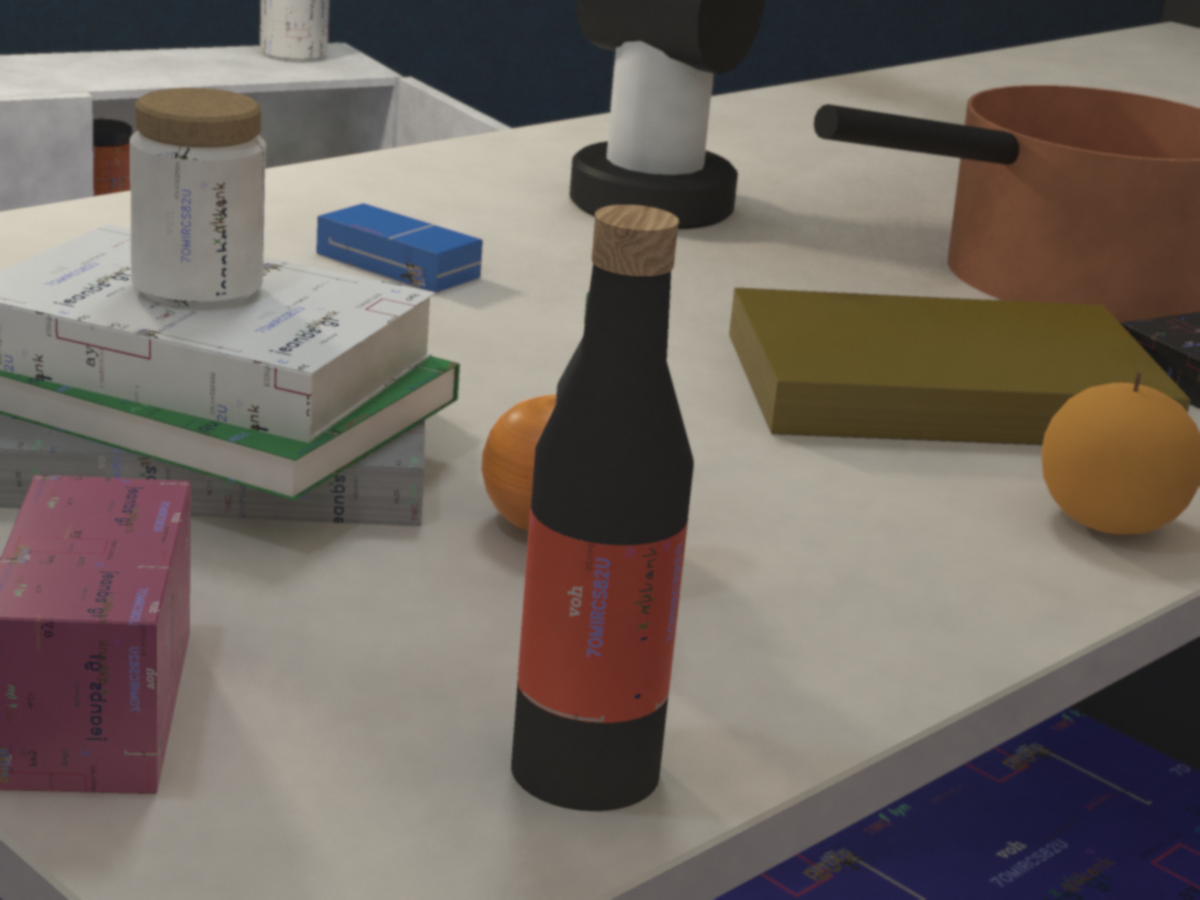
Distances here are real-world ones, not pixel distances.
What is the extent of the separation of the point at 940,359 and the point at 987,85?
2.955 ft

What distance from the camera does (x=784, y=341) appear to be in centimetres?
122.6

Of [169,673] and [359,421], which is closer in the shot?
[169,673]

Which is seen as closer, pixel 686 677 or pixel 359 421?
pixel 686 677

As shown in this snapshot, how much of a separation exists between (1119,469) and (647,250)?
1.325 feet

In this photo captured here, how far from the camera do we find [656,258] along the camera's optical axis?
741 mm

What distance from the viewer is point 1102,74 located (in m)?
2.140

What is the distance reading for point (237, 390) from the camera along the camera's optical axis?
0.989 metres

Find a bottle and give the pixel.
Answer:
[606,538]

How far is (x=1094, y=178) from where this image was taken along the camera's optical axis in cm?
137.2

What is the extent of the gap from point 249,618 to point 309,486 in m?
0.083

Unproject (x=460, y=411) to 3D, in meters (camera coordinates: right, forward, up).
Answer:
(-0.078, 1.172, 0.022)

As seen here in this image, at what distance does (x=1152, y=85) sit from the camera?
2111 millimetres

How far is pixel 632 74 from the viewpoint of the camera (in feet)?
4.946

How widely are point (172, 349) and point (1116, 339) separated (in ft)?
1.943

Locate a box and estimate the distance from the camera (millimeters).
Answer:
[93,633], 767 millimeters

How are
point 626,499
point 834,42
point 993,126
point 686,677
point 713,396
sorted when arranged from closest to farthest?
point 626,499, point 686,677, point 713,396, point 993,126, point 834,42

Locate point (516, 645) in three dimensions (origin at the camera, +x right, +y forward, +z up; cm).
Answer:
(-3.7, 92.9, -8.7)

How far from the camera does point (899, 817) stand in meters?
2.488
